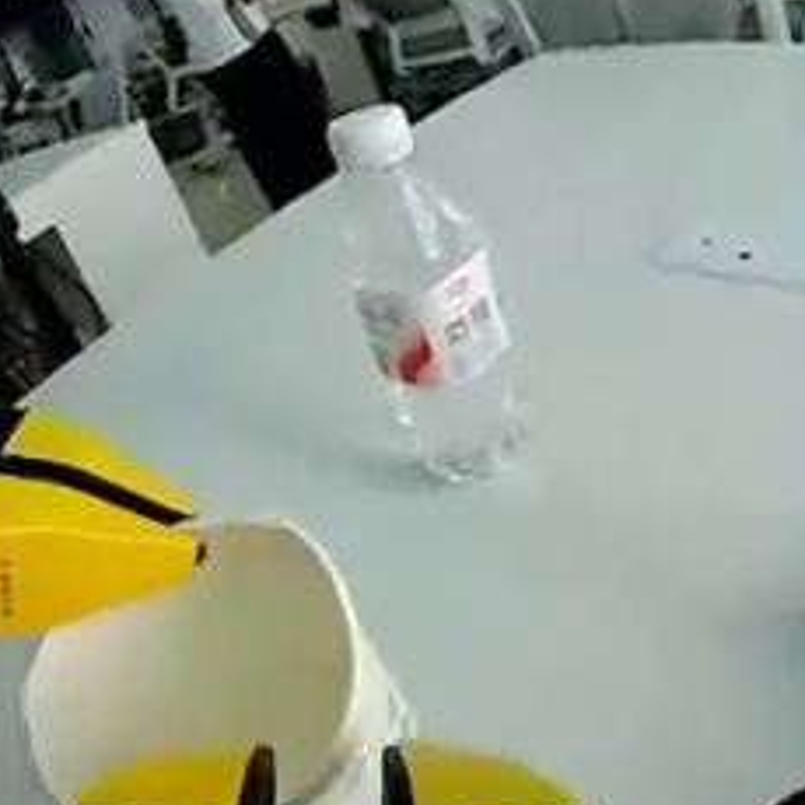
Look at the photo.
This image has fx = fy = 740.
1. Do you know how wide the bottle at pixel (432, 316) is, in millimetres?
About 62 millimetres
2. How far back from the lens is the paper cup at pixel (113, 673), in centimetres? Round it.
About 15 centimetres
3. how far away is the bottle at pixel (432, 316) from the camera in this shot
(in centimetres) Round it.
About 31 centimetres
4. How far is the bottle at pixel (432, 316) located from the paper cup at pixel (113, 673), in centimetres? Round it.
About 21 centimetres
